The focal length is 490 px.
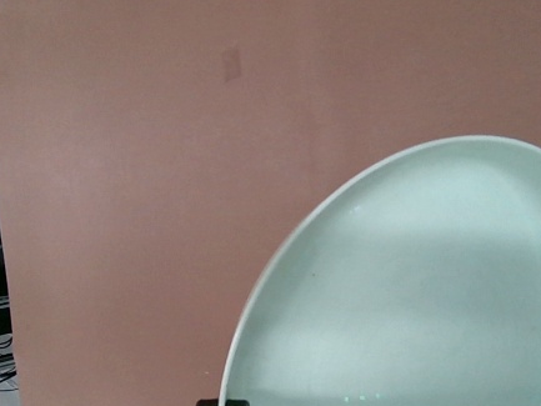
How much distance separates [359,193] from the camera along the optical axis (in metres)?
0.148

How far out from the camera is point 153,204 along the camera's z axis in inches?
22.05

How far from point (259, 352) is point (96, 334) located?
0.602 metres

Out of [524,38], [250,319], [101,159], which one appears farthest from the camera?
[101,159]

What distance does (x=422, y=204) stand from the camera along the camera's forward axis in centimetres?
15.7

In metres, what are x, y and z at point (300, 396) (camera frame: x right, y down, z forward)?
(0.010, 0.066, 0.160)

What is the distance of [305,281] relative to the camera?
0.500ft

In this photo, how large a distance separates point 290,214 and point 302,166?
42 millimetres

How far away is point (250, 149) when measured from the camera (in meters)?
0.447

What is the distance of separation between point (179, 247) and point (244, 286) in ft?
0.349

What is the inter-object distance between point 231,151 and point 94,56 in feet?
0.940

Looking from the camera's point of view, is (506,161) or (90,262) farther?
(90,262)

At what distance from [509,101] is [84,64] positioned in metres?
0.538

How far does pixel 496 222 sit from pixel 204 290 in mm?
377

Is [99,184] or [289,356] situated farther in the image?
[99,184]

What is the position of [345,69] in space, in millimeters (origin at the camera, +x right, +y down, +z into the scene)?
(56, -99, 374)

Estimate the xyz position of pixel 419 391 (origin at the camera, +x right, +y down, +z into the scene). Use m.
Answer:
(0.055, 0.069, 0.174)

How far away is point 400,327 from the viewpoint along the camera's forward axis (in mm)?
166

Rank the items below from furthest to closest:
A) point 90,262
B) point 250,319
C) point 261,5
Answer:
point 90,262, point 261,5, point 250,319

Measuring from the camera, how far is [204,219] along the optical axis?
499mm

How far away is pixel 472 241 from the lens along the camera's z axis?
16.8 centimetres

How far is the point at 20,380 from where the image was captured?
927 millimetres
